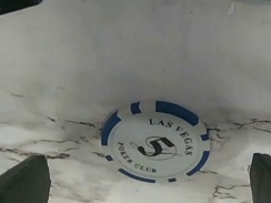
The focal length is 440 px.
the lone blue-white chip at column 155, row 141 - width: 1.6 inches
the lone blue-white chip at column 155, row 141 z distance from camera: 6.3 inches
